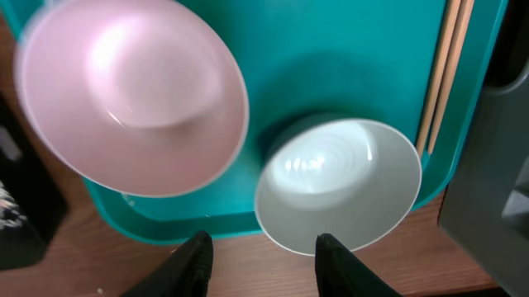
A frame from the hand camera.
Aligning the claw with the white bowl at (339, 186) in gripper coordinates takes 6.8 cm to the right and 6.6 cm down.
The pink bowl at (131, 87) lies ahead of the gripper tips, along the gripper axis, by 11.1 cm.
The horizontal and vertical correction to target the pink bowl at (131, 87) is 9.1 cm to the left and 3.0 cm up.
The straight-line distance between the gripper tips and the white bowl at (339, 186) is 16.3 cm.
